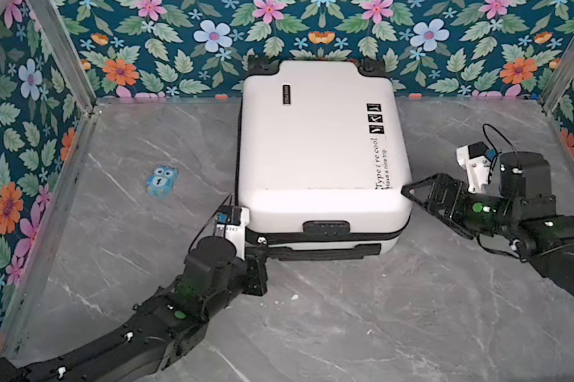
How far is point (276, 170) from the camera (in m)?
0.84
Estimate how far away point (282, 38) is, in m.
1.13
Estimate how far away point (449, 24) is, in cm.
109.3
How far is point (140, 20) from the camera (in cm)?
107.3
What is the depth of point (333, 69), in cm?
98.1
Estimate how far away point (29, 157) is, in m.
1.02
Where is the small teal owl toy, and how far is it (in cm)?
(161, 180), 105.0 cm
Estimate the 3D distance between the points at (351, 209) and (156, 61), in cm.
63.8
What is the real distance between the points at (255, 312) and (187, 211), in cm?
26.3
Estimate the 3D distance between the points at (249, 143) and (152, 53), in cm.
43.2
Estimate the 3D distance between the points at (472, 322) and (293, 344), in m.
0.32
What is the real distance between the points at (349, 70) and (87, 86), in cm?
67.7
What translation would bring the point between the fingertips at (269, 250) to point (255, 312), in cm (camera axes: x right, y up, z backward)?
-2.8, -11.9, -2.4
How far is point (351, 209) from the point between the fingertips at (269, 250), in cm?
16.9
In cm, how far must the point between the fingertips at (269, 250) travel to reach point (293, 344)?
17.0
